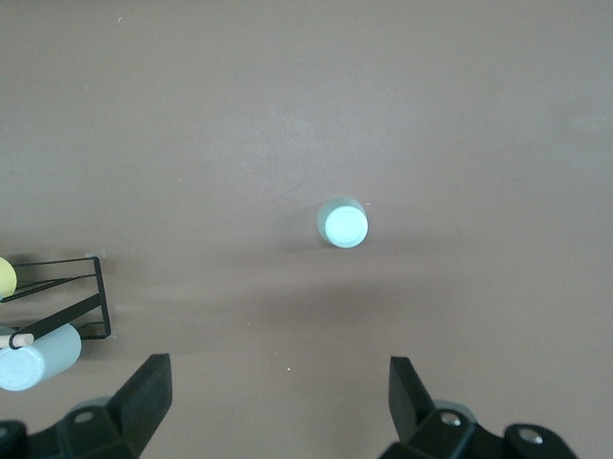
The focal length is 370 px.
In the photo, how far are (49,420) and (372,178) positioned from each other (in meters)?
0.663

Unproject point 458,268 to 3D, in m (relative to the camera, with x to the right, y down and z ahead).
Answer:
(0.232, 0.058, 0.574)

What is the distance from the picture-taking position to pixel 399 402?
0.131 metres

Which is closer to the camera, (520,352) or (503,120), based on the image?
(503,120)

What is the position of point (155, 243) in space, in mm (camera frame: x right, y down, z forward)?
(-239, 19, 575)

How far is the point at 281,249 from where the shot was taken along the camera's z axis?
574 millimetres

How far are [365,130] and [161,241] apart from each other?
35.5cm

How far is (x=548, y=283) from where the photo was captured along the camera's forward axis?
0.575 metres

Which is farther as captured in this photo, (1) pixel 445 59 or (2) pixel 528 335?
(2) pixel 528 335

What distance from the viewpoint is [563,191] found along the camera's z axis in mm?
557

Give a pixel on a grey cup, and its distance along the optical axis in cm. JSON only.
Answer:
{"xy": [38, 357], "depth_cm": 43.8}

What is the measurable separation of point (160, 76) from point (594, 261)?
71.8 centimetres

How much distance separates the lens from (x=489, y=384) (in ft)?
1.954

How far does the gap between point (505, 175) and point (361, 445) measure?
0.491 meters

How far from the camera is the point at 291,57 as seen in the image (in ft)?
1.767

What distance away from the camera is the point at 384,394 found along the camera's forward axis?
0.600 m

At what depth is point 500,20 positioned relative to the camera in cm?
52.8

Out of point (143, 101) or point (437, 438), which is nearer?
point (437, 438)
